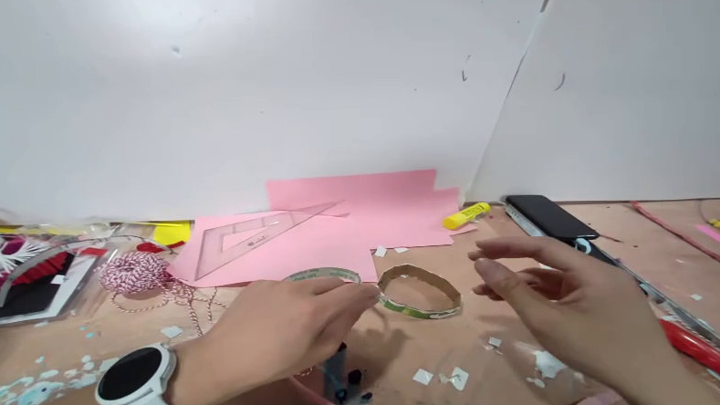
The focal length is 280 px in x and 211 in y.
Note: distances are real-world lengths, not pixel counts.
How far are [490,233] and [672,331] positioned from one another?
10.76 inches

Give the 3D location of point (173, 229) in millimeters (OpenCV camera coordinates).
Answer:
(-325, 62, 470)

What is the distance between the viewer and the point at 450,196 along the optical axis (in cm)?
58.7

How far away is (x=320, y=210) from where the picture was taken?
19.60 inches

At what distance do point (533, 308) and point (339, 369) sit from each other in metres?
0.209

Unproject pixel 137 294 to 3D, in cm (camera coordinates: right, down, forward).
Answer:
(-28.9, 15.5, 32.7)

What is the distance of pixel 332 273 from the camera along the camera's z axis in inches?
11.64

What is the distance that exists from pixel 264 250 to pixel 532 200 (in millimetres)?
500

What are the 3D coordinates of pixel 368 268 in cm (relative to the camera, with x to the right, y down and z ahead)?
(1.3, 13.0, 40.8)

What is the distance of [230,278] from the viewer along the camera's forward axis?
0.367 m

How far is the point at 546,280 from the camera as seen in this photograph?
22.5 cm

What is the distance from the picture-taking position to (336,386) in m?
0.244

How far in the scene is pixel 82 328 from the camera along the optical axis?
0.280 metres

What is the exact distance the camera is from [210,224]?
1.564 ft

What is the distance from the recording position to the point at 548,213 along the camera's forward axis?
1.737 feet

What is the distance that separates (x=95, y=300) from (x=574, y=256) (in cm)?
50.7

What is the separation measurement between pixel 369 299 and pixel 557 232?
414 millimetres

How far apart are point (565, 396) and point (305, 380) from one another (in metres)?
0.263
